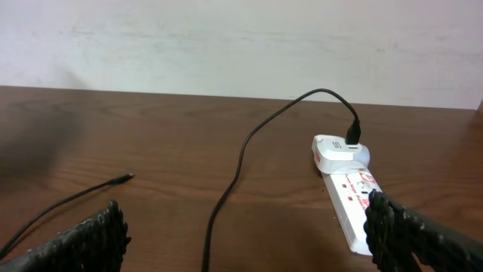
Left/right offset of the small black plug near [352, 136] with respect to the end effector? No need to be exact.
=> Around 0.15 m to the right.
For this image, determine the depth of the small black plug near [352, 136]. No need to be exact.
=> Roughly 0.33 m.
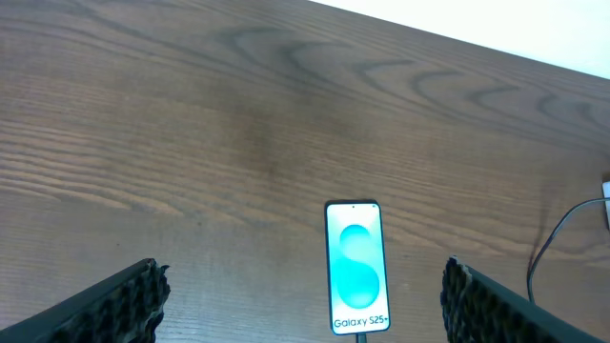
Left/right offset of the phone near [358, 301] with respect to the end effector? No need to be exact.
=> Around 0.06 m to the right.
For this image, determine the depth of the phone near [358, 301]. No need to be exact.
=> Roughly 0.38 m.
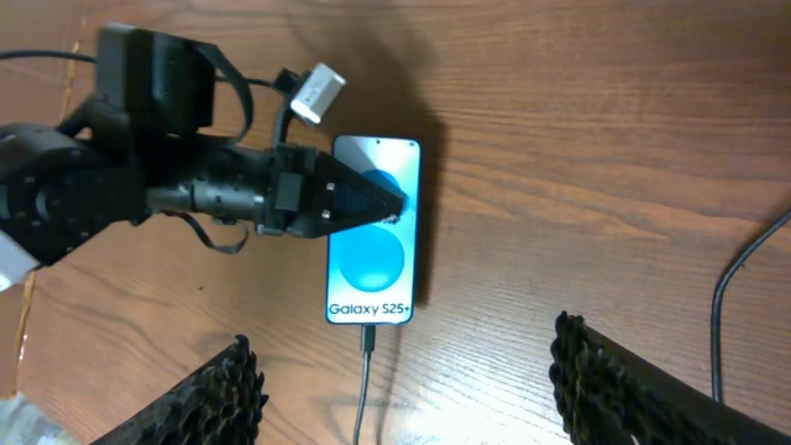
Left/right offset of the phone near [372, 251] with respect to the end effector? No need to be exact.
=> Around 0.02 m to the left.
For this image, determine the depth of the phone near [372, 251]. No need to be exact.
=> Roughly 0.34 m.
